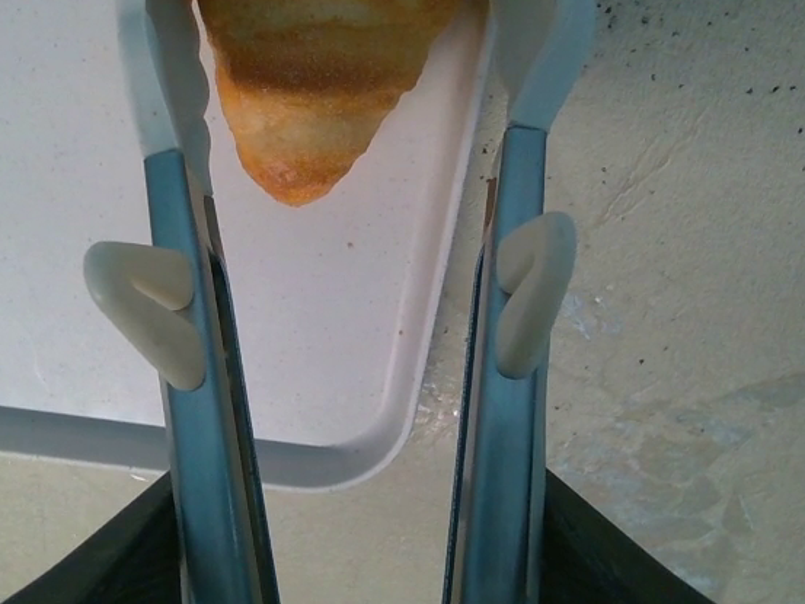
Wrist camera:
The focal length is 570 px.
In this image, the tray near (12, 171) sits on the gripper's left.
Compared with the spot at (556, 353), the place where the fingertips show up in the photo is lower.
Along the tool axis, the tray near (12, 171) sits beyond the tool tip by 9 centimetres.
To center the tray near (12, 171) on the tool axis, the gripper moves 10 centimetres left and 3 centimetres up.
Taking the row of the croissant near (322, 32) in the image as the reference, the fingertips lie below it.
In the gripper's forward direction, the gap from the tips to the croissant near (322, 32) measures 6 centimetres.
